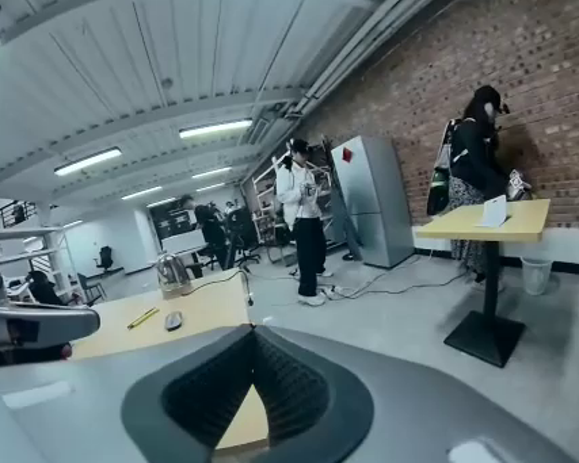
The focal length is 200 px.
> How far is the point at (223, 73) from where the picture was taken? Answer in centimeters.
It's roughly 214.6 centimeters from the lens.
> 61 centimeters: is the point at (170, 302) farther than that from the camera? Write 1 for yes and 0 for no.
1
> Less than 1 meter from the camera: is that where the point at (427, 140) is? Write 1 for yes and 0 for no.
0
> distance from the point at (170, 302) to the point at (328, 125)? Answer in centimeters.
Around 338.0 centimeters.
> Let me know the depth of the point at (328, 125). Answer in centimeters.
The depth is 317.4 centimeters.
